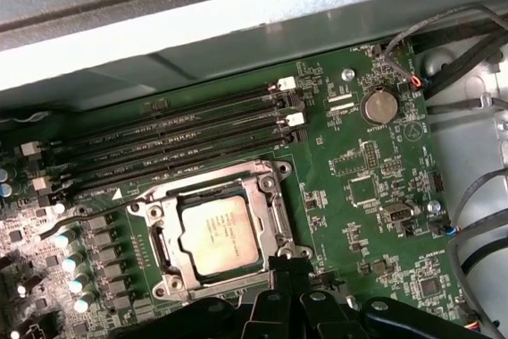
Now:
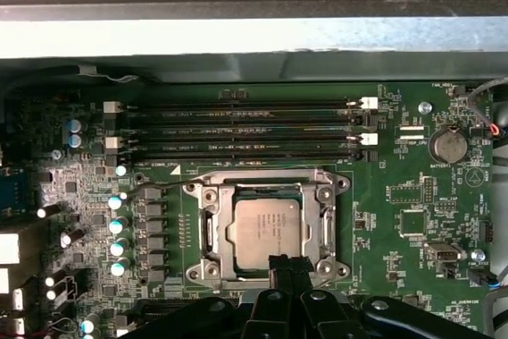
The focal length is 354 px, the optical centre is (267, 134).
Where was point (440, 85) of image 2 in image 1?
[358, 48]
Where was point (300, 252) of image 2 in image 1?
[257, 245]
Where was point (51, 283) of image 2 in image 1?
[17, 336]
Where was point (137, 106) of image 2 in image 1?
[60, 141]
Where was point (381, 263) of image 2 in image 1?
[342, 237]
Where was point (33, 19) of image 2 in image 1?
out of view
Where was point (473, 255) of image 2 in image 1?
[429, 207]
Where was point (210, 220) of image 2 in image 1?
[161, 235]
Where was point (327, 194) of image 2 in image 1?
[269, 183]
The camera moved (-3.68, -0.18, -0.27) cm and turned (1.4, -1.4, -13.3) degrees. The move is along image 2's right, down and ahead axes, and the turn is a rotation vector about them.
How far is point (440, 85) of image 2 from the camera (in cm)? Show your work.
Same point in image 1: (358, 48)
Lens distortion: small
With the camera's turn undone = (358, 48) rotated by (-1.4, 1.4, 13.3) degrees = (383, 81)
Shift in x = 383 − 440 = -57 px
Pixels from centre = 383 − 267 = 116 px
Depth = (focal length × move right − pixels from centre × move ahead) ÷ shift = (354 × (-3.68) − 116 × (-0.27)) ÷ (-57) = (-1302.72 − (-31.32)) ÷ (-57) = -1271.4 ÷ (-57) = 22.3 cm
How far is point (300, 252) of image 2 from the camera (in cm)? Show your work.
Same point in image 1: (257, 245)
Lens distortion: small
With the camera's turn undone = (257, 245) rotated by (-1.4, 1.4, 13.3) degrees = (239, 250)
Shift in x = 239 − 300 = -61 px
Pixels from centre = 239 − 267 = -28 px
Depth = (focal length × move right − pixels from centre × move ahead) ÷ shift = (354 × (-3.68) − (-28) × (-0.27)) ÷ (-61) = (-1302.72 − 7.56) ÷ (-61) = -1310.28 ÷ (-61) = 21.5 cm
